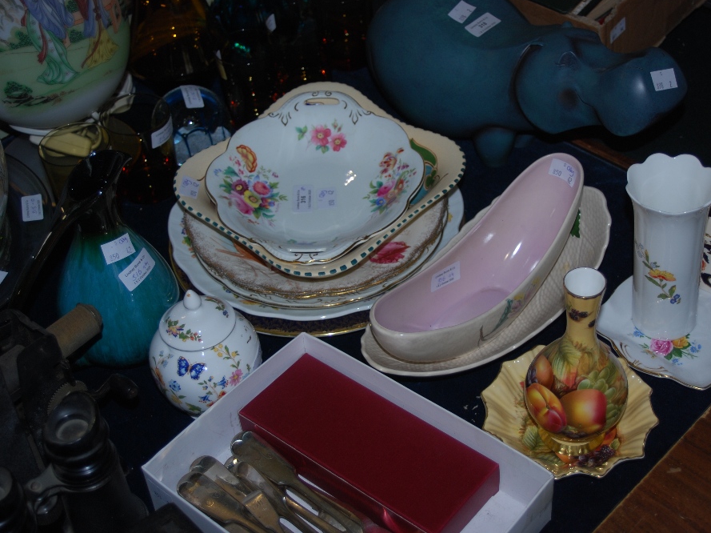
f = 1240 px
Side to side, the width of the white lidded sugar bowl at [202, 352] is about 10 centimeters.
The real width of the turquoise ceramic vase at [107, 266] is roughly 13 centimeters.
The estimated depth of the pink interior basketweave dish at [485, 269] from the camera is 115 centimeters.
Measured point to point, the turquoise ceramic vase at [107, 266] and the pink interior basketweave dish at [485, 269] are 34 centimeters apart.
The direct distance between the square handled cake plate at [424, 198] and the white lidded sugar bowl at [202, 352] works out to 25 centimeters.
